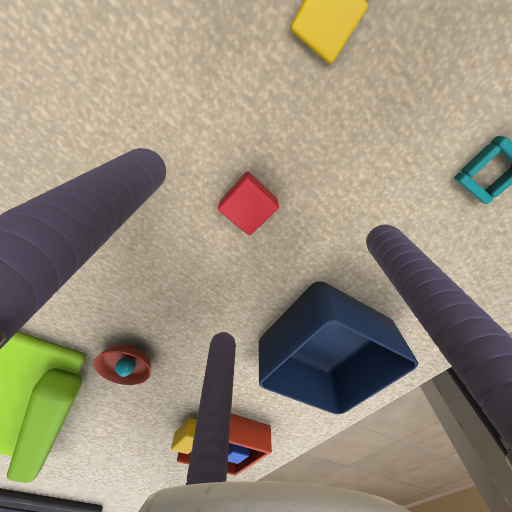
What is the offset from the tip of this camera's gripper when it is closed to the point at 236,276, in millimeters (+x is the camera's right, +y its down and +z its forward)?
(-16, 18, 93)

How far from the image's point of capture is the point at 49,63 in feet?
0.492

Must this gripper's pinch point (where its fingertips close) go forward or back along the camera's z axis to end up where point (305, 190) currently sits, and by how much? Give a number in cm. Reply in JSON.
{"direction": "forward", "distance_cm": 5.0}

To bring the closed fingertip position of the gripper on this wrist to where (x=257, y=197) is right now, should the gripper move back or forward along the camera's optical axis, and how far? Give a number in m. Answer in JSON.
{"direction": "forward", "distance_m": 0.034}

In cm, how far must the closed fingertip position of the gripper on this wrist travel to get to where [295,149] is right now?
8.6

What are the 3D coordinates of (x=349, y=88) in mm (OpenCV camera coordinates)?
(57, -102, 157)

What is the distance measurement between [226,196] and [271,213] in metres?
0.034

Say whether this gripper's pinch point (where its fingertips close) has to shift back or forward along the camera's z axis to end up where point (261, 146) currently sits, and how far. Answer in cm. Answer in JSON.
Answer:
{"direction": "forward", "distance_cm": 3.4}

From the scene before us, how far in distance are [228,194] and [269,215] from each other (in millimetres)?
32

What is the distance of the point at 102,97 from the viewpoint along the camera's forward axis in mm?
159

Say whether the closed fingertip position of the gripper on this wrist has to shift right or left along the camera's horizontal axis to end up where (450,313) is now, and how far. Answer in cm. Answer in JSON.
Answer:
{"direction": "right", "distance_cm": 6.0}

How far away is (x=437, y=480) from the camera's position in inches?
99.58

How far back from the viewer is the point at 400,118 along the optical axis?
166 mm

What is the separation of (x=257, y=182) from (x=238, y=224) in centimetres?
3.2

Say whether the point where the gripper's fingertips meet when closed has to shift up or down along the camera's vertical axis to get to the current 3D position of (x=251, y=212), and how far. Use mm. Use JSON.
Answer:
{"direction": "up", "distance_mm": 31}

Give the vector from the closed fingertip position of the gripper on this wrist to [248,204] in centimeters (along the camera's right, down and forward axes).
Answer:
(-0.4, -3.6, 3.7)

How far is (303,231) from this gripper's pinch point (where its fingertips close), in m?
0.082

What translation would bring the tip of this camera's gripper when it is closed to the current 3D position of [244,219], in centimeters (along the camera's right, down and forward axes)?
(-0.7, -2.7, 4.3)

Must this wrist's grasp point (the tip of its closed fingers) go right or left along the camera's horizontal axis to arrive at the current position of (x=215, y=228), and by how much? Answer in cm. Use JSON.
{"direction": "left", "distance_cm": 3.1}

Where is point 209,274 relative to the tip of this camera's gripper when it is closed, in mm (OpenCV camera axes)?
(-41, 16, 92)
